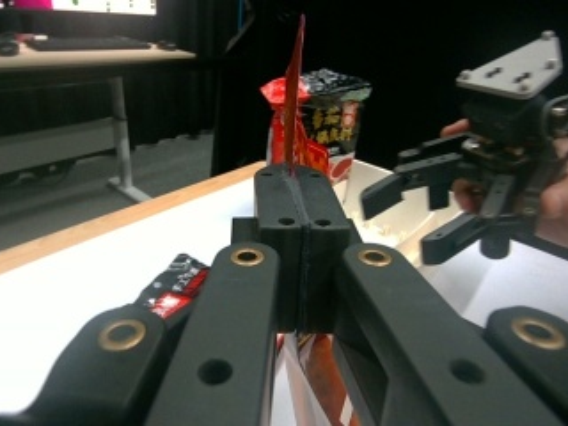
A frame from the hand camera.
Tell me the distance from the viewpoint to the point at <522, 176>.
approx. 274 millimeters
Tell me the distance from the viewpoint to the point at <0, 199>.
approx. 1769 millimeters
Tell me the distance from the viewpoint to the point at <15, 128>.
approx. 1799 millimeters
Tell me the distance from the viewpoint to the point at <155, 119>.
approx. 2491 millimeters
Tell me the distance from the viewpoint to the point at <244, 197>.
approx. 625 millimeters
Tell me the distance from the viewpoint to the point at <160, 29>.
approx. 2226 millimeters
